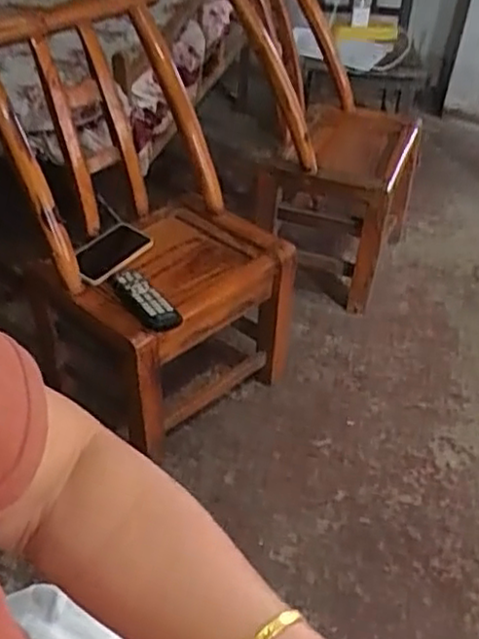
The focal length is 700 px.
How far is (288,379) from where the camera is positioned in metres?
1.46

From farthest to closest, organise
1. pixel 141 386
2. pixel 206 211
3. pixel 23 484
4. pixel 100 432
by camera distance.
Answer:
1. pixel 206 211
2. pixel 141 386
3. pixel 100 432
4. pixel 23 484

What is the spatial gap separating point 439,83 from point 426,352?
1172mm

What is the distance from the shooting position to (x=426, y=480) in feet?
4.34

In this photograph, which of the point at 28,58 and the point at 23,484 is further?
the point at 28,58

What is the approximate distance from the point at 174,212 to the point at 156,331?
340 millimetres

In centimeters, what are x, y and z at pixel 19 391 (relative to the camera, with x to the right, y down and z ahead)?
(-10.9, 3.6, 34.5)

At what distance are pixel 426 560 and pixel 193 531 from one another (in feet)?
3.05

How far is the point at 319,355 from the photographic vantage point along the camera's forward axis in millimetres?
1568

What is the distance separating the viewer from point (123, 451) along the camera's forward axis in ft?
1.34

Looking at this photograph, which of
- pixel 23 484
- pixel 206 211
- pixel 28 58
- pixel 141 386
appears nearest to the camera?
pixel 23 484

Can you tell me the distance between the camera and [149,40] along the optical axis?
121.3 centimetres

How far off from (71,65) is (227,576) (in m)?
1.48

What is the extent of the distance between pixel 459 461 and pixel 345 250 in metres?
0.53

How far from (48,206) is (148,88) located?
512 millimetres

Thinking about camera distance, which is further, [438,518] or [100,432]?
[438,518]

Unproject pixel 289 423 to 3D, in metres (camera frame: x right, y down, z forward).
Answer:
(0.102, 0.211, 1.424)

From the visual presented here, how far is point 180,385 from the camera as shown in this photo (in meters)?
1.47

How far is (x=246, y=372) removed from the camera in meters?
1.49

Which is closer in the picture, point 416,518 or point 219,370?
point 416,518

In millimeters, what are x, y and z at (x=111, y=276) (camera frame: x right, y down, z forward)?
(-216, -72, 1185)

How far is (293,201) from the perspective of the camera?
1.55 m

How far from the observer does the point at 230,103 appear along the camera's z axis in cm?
230.0
